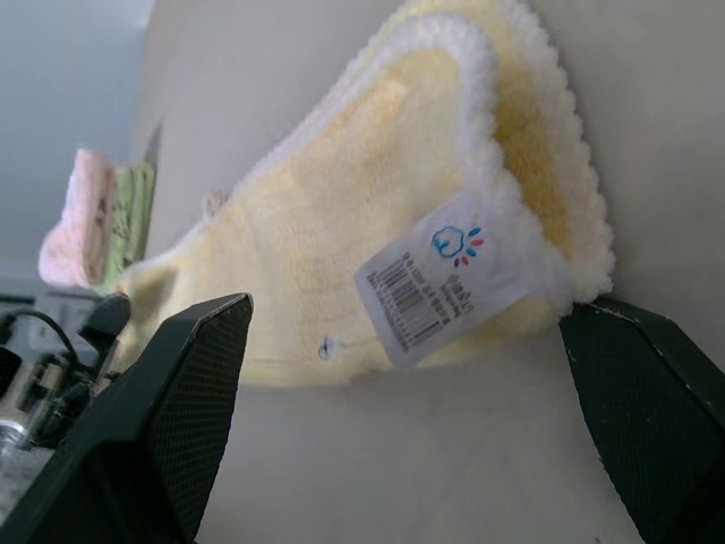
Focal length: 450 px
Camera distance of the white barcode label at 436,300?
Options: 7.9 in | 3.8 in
3.8 in
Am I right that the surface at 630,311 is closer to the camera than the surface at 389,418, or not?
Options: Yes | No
Yes
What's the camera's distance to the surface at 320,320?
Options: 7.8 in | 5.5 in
5.5 in
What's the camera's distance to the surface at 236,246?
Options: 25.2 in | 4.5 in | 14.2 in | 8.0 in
8.0 in
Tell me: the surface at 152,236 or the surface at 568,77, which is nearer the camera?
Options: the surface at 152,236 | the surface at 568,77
the surface at 568,77
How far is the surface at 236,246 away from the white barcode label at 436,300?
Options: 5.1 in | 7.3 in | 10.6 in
5.1 in
